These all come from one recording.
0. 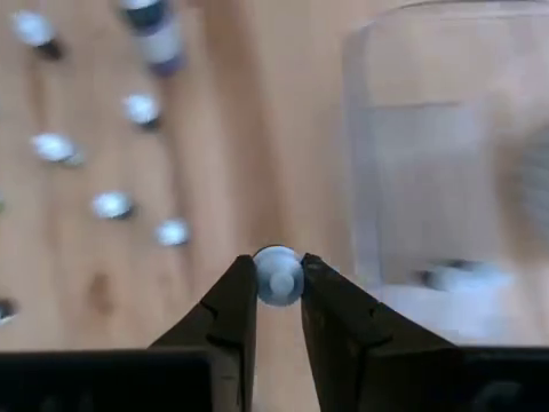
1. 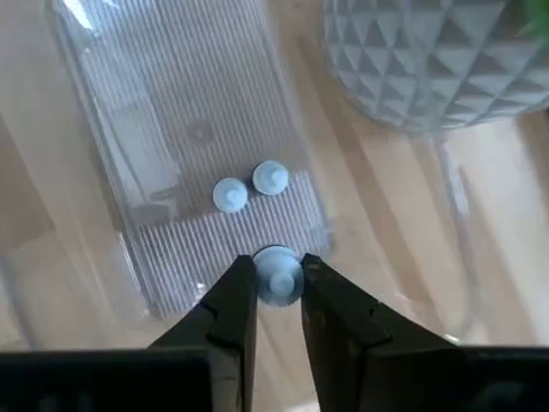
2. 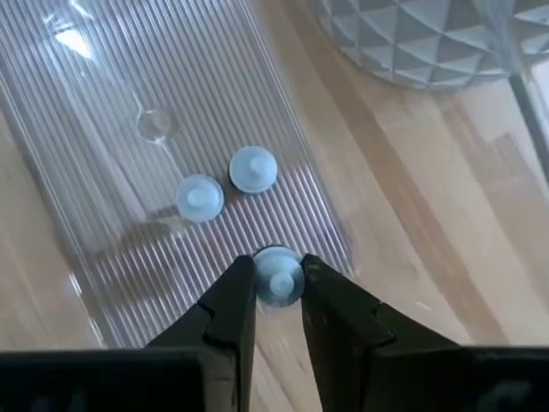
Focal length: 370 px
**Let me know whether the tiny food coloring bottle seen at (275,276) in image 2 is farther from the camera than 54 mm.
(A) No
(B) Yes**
(B)

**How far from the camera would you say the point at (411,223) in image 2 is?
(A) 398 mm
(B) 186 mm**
(B)

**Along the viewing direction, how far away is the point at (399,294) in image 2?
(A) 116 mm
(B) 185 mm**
(B)

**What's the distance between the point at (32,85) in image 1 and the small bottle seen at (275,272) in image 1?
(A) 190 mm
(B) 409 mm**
(A)

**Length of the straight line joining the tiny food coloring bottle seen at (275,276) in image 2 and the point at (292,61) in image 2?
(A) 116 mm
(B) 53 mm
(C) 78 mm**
(A)

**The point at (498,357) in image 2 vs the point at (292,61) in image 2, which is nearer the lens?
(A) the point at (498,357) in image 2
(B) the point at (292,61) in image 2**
(A)

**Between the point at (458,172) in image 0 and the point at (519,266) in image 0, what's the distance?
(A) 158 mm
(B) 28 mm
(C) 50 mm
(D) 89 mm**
(D)

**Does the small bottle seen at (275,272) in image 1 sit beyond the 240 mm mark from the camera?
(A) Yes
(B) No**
(B)

